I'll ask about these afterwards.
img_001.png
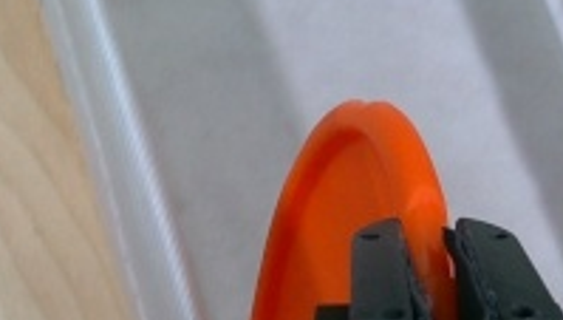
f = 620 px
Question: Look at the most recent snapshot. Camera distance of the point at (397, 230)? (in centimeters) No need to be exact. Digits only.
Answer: 11

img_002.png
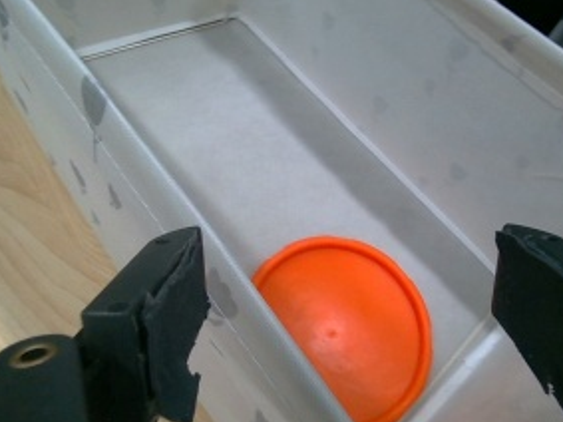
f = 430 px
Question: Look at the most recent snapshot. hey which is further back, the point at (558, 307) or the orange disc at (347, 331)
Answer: orange disc at (347, 331)

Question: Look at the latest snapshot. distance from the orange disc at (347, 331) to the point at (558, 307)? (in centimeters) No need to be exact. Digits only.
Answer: 27

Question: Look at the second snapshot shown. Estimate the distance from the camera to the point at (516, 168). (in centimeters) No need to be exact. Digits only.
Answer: 34

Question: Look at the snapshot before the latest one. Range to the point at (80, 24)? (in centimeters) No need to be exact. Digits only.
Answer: 13

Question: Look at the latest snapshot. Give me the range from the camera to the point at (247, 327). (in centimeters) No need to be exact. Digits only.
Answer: 14

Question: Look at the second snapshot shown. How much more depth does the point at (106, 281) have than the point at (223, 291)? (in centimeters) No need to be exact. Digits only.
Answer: 19

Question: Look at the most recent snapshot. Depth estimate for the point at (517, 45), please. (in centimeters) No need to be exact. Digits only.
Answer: 29

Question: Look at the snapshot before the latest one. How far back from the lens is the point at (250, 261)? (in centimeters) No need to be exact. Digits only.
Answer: 31

